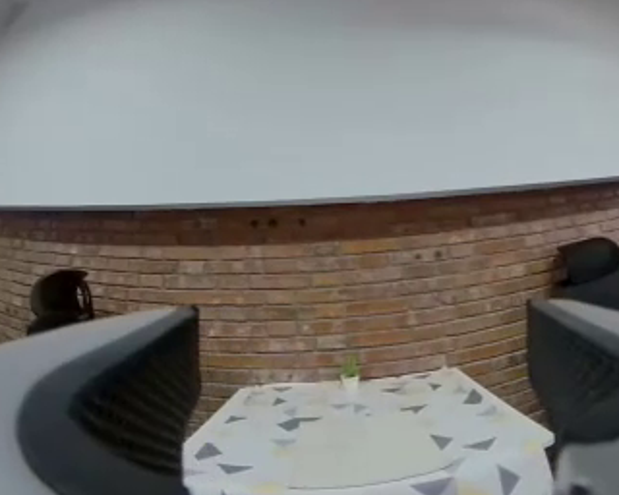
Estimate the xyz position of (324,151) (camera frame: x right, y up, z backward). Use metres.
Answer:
(0.048, 0.356, -1.046)

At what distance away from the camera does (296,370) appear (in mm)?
1112

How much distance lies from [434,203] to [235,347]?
3.185 feet

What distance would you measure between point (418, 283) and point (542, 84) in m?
1.144

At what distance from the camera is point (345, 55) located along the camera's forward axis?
3.553 ft

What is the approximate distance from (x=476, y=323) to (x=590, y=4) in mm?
2310

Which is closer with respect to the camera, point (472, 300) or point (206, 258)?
point (472, 300)

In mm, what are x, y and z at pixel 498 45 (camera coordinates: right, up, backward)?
(930, 975, -1007)

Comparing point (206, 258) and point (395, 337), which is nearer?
point (395, 337)

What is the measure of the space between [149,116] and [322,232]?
3.004 ft

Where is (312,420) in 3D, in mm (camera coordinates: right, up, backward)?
(-4, -485, -801)

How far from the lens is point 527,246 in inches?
41.14

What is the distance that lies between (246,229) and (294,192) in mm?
283

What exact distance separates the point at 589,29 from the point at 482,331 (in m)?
1.952

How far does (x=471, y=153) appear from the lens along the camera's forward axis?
3.212 ft

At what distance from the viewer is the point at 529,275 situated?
3.385 ft

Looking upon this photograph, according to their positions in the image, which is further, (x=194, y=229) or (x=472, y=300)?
(x=194, y=229)

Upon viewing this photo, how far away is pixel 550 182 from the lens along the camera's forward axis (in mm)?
933

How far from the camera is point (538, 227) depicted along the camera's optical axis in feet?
3.425

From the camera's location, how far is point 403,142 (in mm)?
1015

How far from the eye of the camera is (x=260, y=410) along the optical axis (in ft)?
2.924
